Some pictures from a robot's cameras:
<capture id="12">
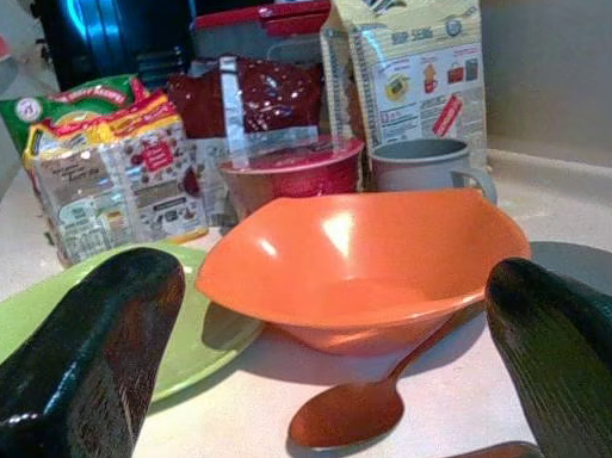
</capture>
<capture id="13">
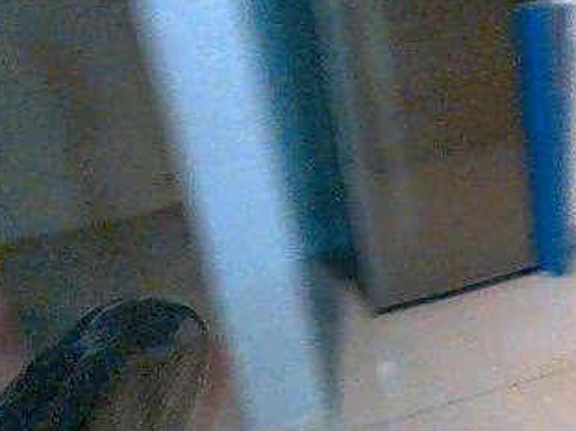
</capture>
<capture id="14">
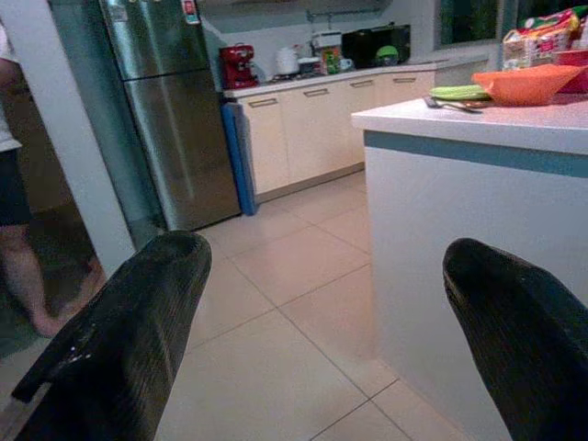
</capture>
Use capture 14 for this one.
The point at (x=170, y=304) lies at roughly 0.07 m from the camera.
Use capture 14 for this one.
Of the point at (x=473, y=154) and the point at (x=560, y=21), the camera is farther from the point at (x=560, y=21).
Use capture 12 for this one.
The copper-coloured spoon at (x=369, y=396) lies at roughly 0.24 m from the camera.
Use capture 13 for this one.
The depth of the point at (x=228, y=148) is 1.10 m.
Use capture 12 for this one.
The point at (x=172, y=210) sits 0.47 m from the camera.
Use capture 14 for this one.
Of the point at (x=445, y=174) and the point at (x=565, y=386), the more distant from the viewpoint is the point at (x=445, y=174).
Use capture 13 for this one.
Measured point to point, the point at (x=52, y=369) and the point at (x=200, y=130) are 1.02 m apart.
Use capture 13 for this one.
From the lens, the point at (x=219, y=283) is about 1.16 m away.
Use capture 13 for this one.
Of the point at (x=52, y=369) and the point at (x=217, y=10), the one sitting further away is the point at (x=217, y=10).
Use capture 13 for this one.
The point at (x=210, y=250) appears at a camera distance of 1.15 m.
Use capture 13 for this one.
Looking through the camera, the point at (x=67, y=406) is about 0.07 m away.
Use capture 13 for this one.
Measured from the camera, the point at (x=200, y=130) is 1.09 m away.
